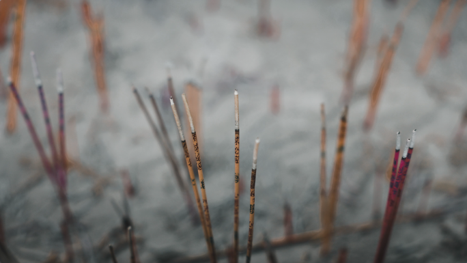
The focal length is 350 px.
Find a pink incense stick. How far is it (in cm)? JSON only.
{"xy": [45, 114], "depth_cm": 25.6}
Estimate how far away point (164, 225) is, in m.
0.35
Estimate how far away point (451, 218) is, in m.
0.34
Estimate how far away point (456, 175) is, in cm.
38.1
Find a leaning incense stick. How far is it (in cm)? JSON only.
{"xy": [192, 175], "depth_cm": 21.1}
